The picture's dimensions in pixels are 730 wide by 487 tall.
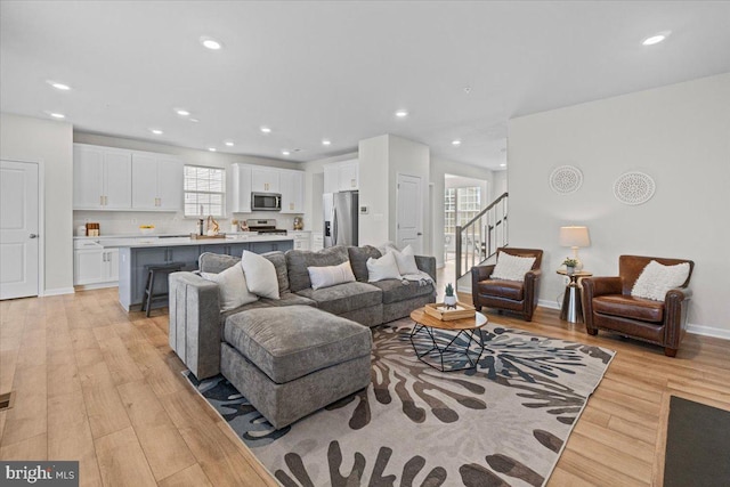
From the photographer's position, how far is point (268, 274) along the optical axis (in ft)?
10.4

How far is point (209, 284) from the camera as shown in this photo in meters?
2.58

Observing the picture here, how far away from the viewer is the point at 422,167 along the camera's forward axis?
22.3ft

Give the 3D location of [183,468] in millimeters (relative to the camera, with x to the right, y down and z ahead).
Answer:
(-882, 1089, 1672)

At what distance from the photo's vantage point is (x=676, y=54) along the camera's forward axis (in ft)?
10.4

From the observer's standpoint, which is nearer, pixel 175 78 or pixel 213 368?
pixel 213 368

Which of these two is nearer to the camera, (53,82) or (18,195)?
(53,82)

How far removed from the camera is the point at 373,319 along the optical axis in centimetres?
374

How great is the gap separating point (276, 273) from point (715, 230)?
462cm

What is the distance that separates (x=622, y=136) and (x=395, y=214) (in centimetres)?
337

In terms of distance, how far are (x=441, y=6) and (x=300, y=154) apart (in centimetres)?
596

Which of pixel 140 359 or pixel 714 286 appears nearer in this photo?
pixel 140 359

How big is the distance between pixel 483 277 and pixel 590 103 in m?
2.60

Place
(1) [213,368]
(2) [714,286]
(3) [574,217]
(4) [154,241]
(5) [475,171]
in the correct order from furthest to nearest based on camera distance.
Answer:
(5) [475,171] → (4) [154,241] → (3) [574,217] → (2) [714,286] → (1) [213,368]

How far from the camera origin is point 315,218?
8.80 m

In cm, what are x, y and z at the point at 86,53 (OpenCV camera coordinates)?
(-256, -175, 316)

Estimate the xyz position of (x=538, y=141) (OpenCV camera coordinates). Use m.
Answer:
(2.46, -1.44, 4.89)

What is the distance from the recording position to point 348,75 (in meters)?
3.63

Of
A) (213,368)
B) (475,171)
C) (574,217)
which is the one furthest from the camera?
(475,171)

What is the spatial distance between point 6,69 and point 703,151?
738 cm

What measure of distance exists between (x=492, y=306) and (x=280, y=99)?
3770 mm

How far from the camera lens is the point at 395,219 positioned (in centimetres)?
623

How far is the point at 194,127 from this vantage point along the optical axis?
5.62 meters
